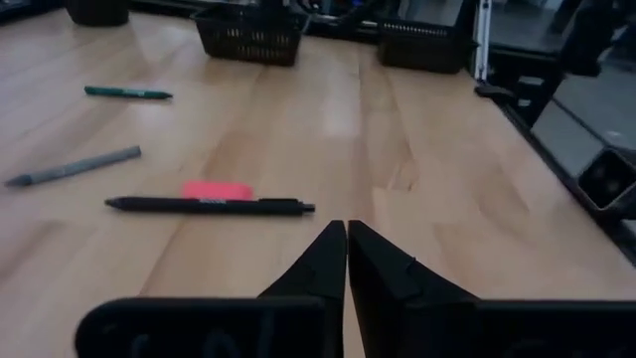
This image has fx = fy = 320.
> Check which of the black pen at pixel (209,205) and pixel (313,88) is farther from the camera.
pixel (313,88)
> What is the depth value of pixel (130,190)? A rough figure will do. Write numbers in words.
twenty-four centimetres
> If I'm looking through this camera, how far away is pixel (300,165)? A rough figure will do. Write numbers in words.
twenty-nine centimetres
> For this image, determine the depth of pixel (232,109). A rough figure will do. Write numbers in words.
thirty-five centimetres
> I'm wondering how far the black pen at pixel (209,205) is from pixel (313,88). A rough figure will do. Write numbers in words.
twenty-five centimetres
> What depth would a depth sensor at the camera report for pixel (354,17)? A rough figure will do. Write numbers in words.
sixty centimetres
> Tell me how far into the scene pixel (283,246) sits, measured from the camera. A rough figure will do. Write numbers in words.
twenty-two centimetres
